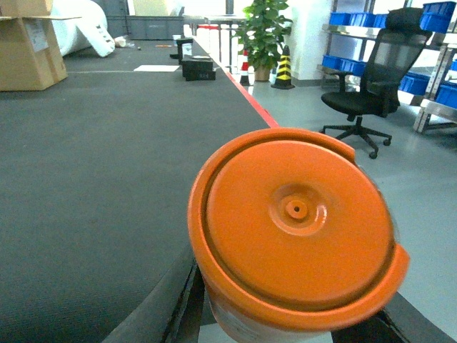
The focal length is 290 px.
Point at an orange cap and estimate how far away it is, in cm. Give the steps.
Position in the image: (290, 228)
Endpoints: (248, 133), (333, 330)
Span in the image = sqrt((333 - 248)^2 + (330 - 133)^2) = 215 px
Real span: about 4.7 cm
Depth = focal length * real span / span in the image = 290 * 4.7 / 215 = 6.3 cm
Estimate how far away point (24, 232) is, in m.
0.417
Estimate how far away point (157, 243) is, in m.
0.406
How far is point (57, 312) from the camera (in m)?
0.322
